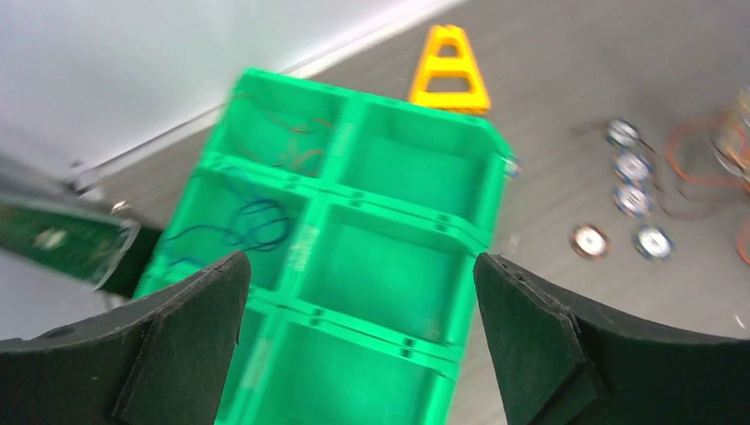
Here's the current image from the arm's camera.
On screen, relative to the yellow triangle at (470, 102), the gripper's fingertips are lower.
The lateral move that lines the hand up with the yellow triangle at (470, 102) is 12.4 centimeters to the right.
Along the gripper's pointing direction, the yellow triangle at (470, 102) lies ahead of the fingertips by 33.2 centimeters.
